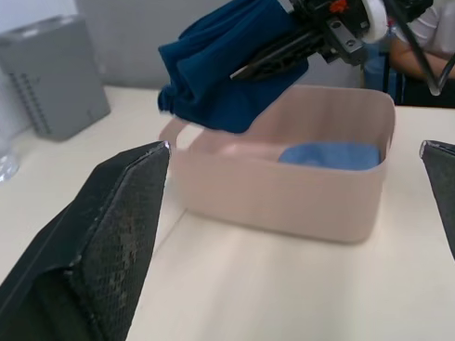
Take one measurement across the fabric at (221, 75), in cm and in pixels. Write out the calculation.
True size ~ 10.5 cm
Endpoints: (170, 112), (294, 24)
Size in pixels = sqrt((294 - 170)**2 + (112 - 24)**2) = 152 px
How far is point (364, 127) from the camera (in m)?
0.45
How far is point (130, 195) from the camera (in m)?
0.07
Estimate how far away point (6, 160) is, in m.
0.54
